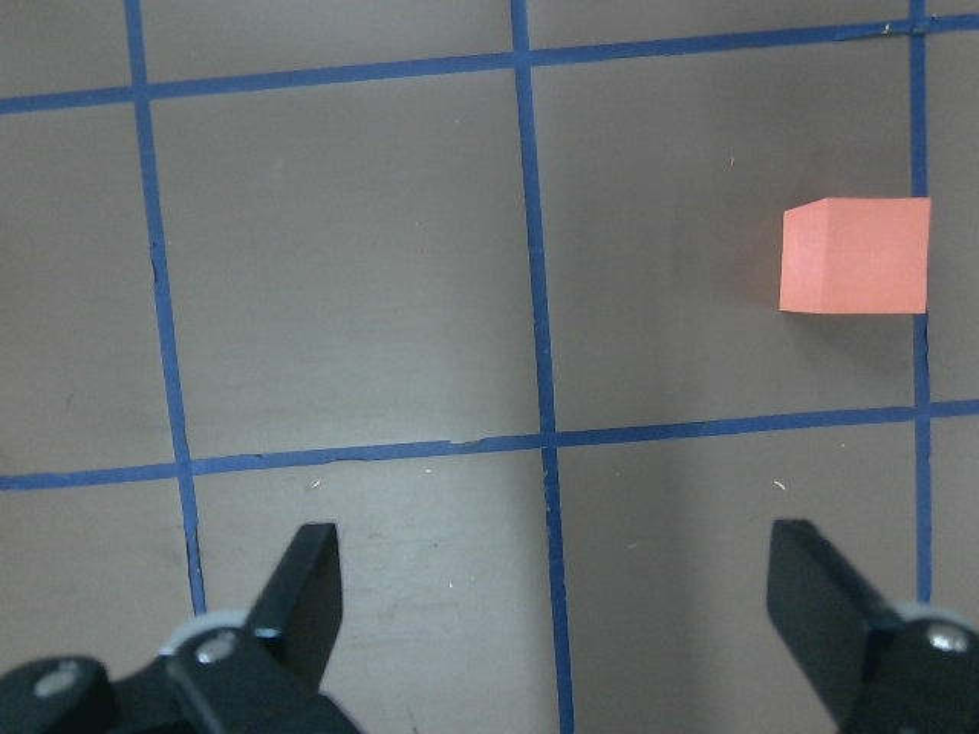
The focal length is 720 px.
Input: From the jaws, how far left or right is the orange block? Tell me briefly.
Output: Maybe 7.0 inches to the right.
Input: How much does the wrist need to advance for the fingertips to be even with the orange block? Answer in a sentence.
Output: It's 10.1 inches.
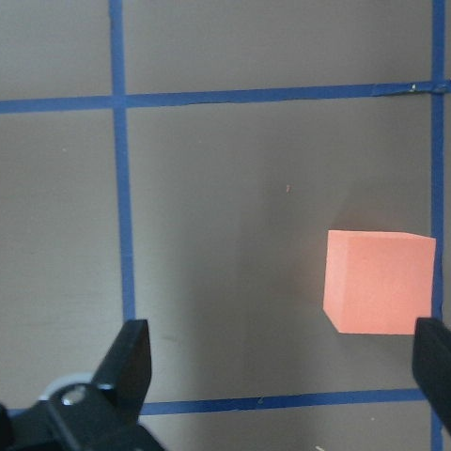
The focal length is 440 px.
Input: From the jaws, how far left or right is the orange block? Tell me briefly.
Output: Maybe 2.8 inches to the right.
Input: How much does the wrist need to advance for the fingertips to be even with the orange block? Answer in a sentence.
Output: It's 5.1 inches.
